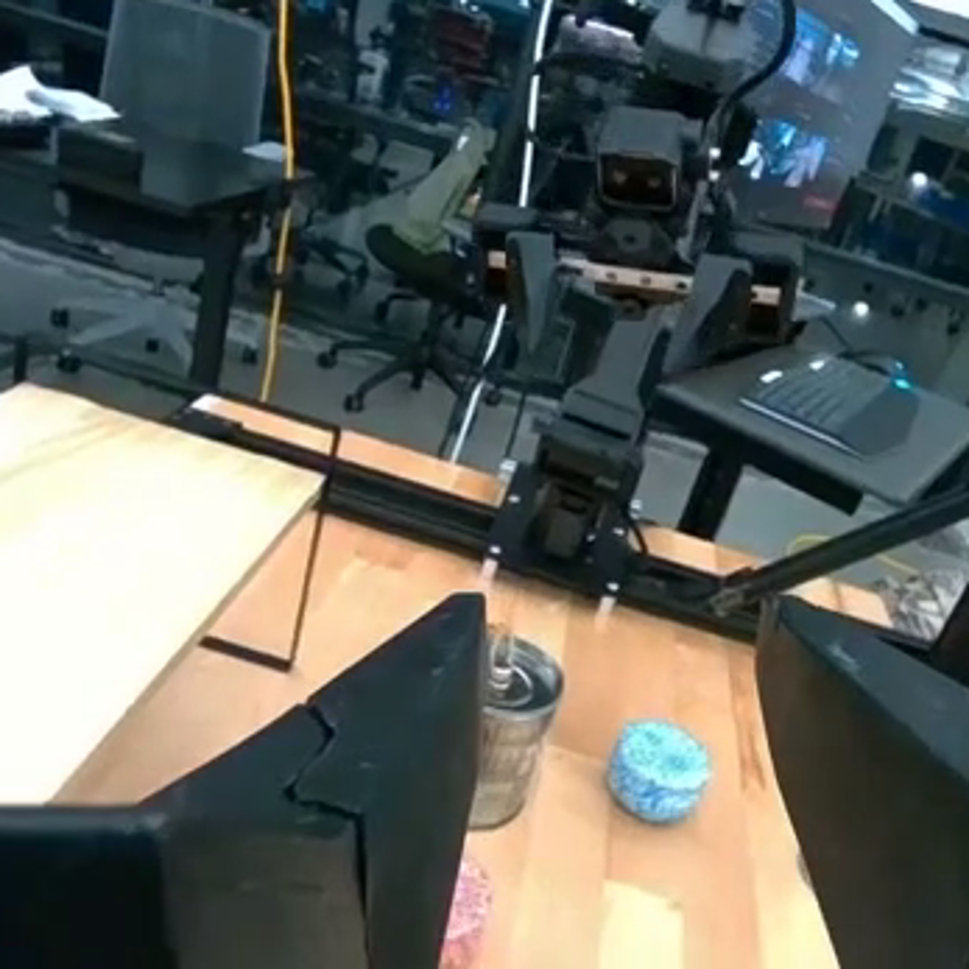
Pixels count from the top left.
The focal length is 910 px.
In reality, the blue patterned holder is 2 inches wide.
The range from the camera to the blue patterned holder is 22 inches.
